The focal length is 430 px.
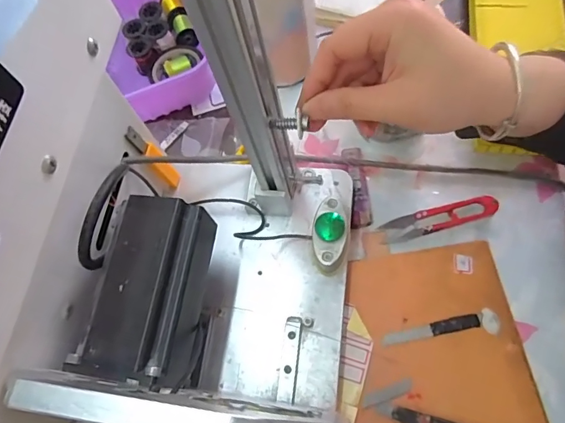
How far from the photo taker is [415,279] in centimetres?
36.3

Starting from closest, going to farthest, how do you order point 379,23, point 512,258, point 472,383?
point 379,23, point 472,383, point 512,258

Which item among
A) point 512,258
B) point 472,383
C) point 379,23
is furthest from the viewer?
point 512,258

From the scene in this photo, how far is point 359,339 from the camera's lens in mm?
348

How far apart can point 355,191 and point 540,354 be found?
0.631 ft

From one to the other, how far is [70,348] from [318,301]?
0.588 ft

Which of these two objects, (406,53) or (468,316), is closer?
(406,53)

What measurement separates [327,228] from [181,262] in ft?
0.389

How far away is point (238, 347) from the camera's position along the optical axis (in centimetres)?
34.3

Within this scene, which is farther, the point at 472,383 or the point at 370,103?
the point at 472,383

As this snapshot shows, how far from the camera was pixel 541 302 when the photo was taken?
1.138ft

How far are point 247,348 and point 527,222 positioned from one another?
10.20 inches

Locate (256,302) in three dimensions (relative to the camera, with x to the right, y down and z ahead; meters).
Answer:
(-0.021, 0.074, 0.351)

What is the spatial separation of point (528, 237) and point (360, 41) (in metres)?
0.233

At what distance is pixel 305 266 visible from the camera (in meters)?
0.362

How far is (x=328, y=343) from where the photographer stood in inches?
13.15

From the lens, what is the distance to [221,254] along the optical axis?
380mm

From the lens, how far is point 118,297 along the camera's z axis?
260 millimetres

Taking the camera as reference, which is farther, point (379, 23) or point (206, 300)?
point (206, 300)

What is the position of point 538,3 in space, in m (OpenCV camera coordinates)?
(0.252, -0.206, 0.428)

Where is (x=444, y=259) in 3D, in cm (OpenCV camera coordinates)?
(13.7, 4.1, 36.6)

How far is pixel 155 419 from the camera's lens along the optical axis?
15.2 centimetres
